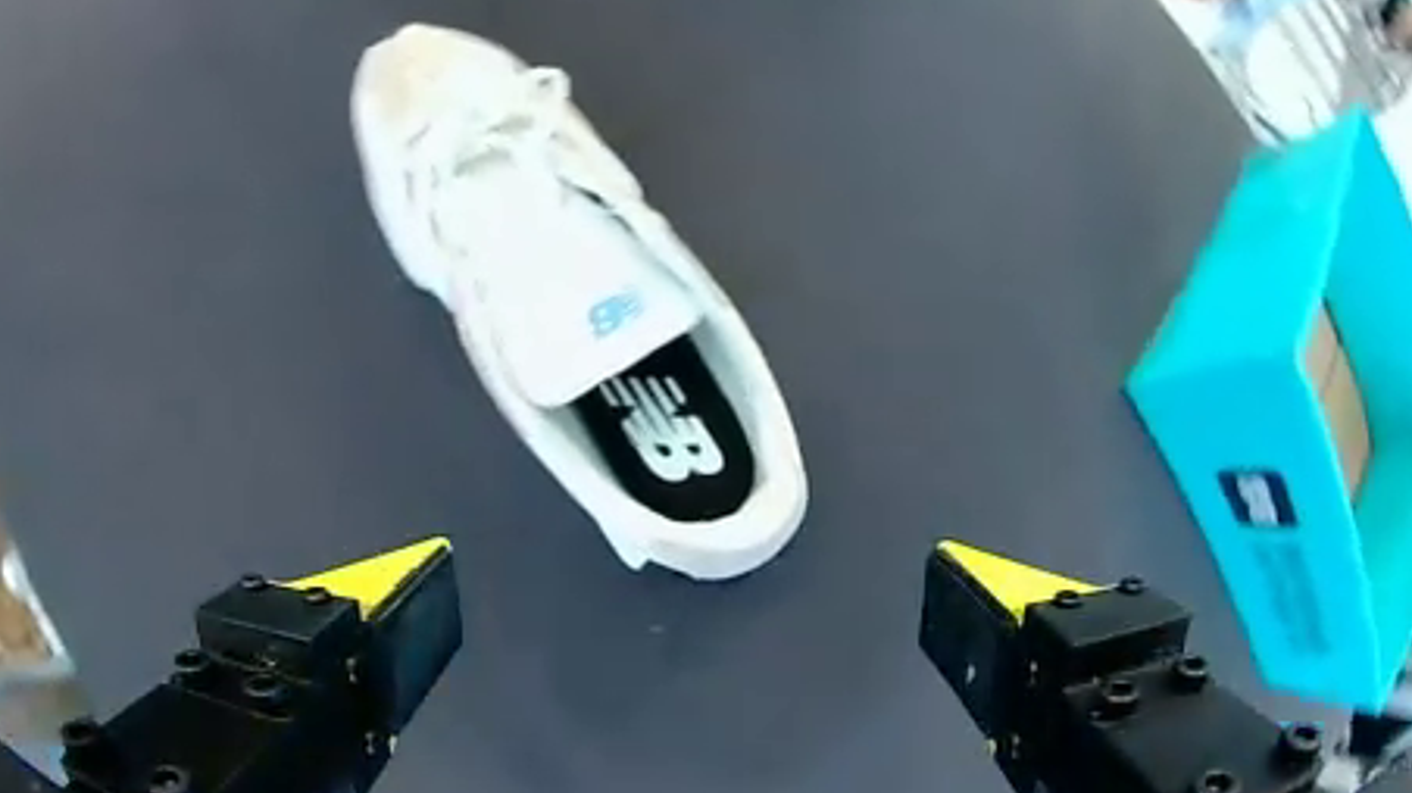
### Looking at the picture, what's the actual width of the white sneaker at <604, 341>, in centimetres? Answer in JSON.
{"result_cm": 8.4}

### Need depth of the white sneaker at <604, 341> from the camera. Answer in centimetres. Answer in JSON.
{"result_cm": 21.6}

